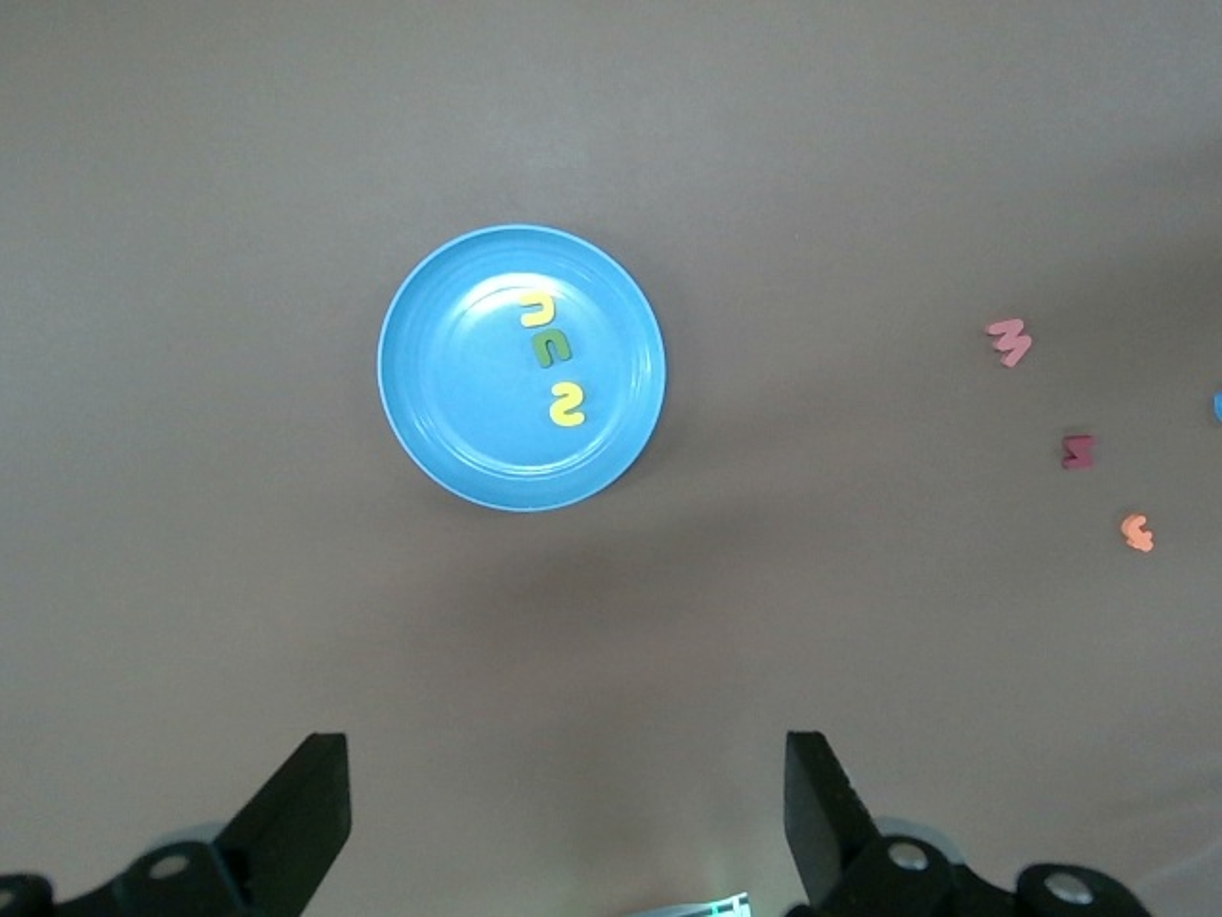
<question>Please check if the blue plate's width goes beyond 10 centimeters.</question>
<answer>Yes</answer>
